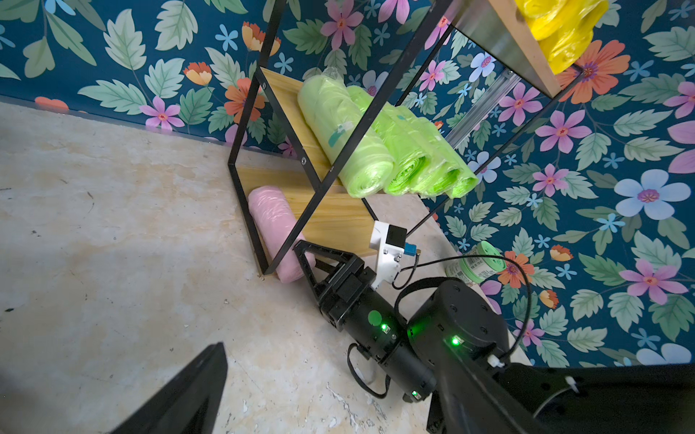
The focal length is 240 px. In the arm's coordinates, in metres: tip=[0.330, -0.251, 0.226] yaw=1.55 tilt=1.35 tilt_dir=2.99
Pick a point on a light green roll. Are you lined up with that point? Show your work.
Light green roll: at (331, 113)
Where the gripper would land if lowered vertically: below the image
Gap right in the image ≈ -0.010 m
Gap up in the image ≈ 0.211 m
Image right, in the arm's axes = (cos(yaw), sin(yaw)) = (cos(1.55), sin(1.55)) = (0.021, 1.000)
Image up, in the arm's axes = (-sin(yaw), cos(yaw)) = (-1.000, 0.021)
Move = gap right × image right + gap up × image up = -0.010 × (0.021, 1.000) + 0.211 × (-1.000, 0.021) = (-0.211, -0.006) m
New position = tip + move = (0.330, -0.251) + (-0.211, -0.006) = (0.119, -0.257) m
Distance to move = √((-0.211)² + (-0.006)²) = 0.211 m
Lined up (within 0.02 m)? 0.211 ≥ 0.02, so no
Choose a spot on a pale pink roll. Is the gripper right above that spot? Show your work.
Pale pink roll: at (269, 207)
Where the gripper would land if lowered vertically: below the image
Gap right in the image ≈ -0.025 m
Gap up in the image ≈ 0.239 m
Image right, in the arm's axes = (cos(yaw), sin(yaw)) = (cos(1.55), sin(1.55)) = (0.021, 1.000)
Image up, in the arm's axes = (-sin(yaw), cos(yaw)) = (-1.000, 0.021)
Move = gap right × image right + gap up × image up = -0.025 × (0.021, 1.000) + 0.239 × (-1.000, 0.021) = (-0.240, -0.020) m
New position = tip + move = (0.330, -0.251) + (-0.240, -0.020) = (0.090, -0.271) m
Distance to move = √((-0.240)² + (-0.020)²) = 0.241 m
Lined up (within 0.02 m)? 0.241 ≥ 0.02, so no
